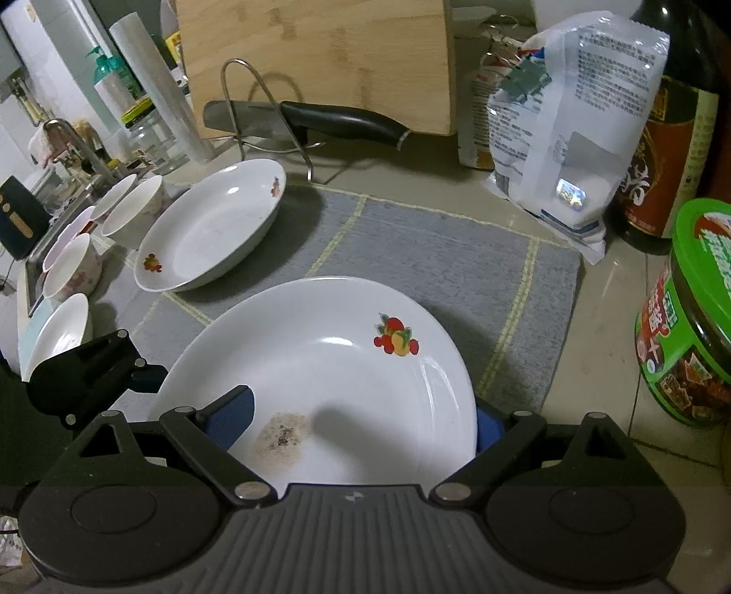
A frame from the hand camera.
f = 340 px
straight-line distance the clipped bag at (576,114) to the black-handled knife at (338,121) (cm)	18
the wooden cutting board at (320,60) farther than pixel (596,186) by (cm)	8
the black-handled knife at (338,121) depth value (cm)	24
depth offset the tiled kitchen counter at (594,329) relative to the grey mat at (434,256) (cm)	-6
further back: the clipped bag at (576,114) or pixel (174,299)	pixel (174,299)
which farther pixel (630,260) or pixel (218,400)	pixel (630,260)
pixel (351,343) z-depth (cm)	17
